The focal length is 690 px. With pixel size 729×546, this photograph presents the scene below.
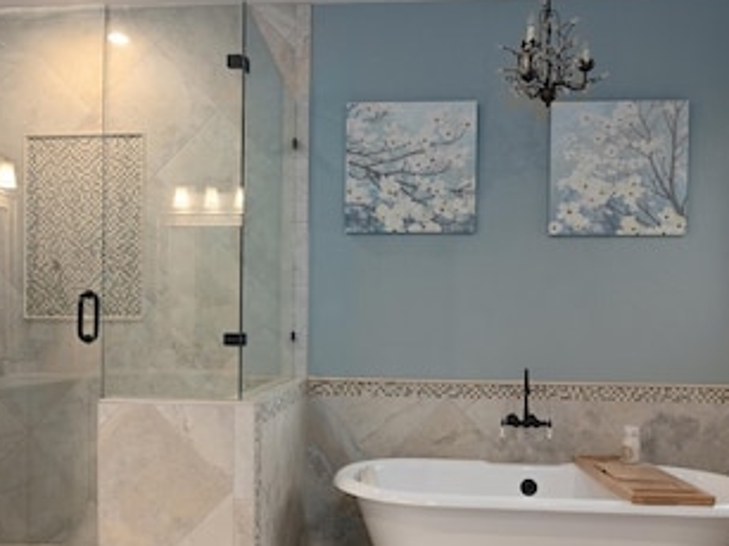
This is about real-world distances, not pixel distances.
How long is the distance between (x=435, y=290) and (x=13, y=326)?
1.78 metres

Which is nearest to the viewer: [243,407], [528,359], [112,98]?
[243,407]

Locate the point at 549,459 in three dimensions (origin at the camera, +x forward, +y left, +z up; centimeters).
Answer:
(304, -83, -84)

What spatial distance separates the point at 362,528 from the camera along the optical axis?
9.87ft

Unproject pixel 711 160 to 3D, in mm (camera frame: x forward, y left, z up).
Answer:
(3113, -1508, 477)

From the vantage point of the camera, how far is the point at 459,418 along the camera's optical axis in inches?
121

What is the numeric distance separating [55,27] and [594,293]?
249 centimetres

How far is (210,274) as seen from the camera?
241 centimetres

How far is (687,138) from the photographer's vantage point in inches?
122

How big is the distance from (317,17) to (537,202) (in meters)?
1.31

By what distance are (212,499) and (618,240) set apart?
2.06 m

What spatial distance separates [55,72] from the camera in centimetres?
277

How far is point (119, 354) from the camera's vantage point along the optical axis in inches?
91.2

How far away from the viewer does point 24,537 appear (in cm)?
281

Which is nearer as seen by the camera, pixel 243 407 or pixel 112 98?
pixel 243 407

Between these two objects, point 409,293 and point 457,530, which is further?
point 409,293

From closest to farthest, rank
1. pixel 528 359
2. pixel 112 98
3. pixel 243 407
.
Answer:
pixel 243 407
pixel 112 98
pixel 528 359

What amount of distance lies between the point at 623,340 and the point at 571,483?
68 cm

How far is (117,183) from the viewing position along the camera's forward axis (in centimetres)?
255

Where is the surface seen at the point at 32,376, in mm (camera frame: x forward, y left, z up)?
(2825, 1394, -439)

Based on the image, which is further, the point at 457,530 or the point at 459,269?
the point at 459,269

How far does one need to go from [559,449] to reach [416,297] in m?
0.93

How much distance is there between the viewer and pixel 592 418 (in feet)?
9.96
